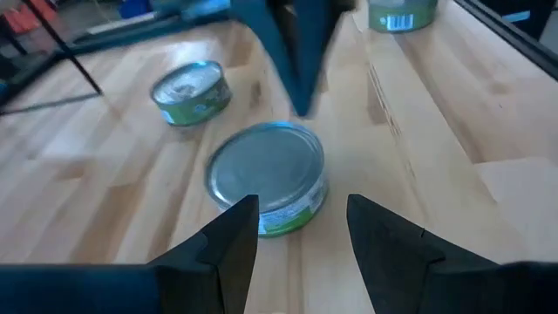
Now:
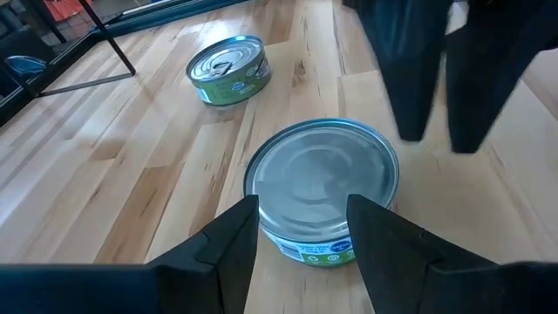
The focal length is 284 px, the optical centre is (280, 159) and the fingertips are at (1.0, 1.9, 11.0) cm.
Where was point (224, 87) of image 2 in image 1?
[187, 109]
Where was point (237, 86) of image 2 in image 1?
[199, 108]
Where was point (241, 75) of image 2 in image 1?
[203, 98]
